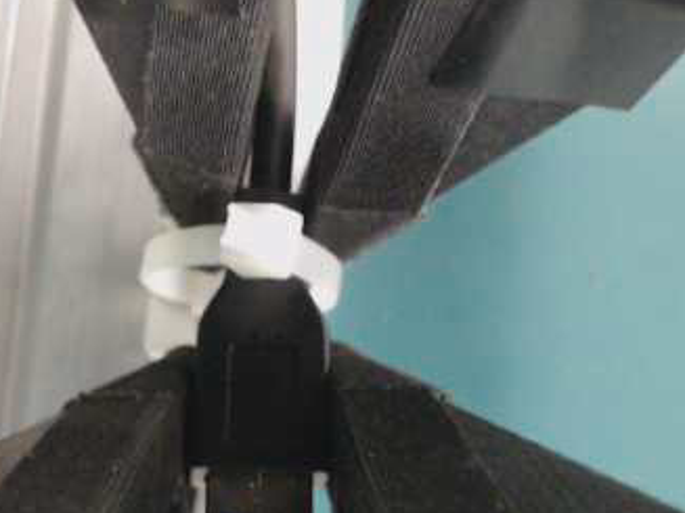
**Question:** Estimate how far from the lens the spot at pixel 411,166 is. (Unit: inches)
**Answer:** 4.6

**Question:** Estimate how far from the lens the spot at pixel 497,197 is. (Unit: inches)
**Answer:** 8.7

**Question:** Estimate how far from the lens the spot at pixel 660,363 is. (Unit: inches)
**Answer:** 8.6

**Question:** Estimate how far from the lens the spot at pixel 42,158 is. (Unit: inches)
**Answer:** 7.4

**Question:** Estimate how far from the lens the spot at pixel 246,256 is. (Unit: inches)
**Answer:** 5.6

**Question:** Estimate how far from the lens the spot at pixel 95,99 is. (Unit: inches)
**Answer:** 7.5

